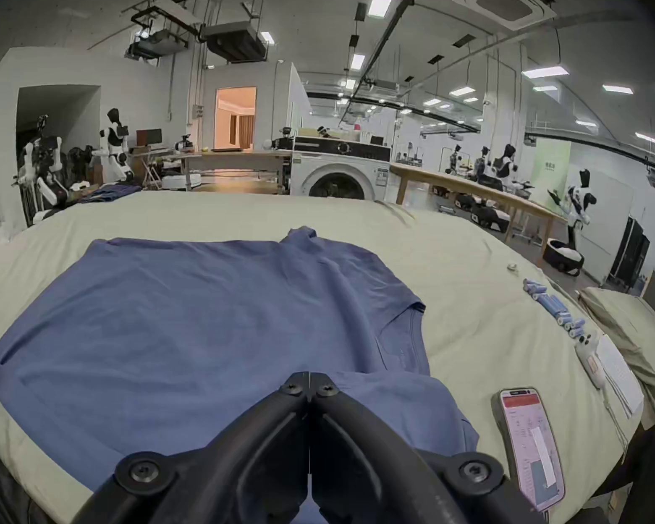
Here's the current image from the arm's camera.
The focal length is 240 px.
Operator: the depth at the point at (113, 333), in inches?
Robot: 8.2
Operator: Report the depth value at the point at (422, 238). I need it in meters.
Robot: 0.652
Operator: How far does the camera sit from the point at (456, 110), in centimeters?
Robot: 630.3
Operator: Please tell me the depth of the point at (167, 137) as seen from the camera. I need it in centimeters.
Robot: 454.0
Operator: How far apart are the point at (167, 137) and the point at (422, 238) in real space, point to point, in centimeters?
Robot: 651.6
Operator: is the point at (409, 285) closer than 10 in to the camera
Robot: no
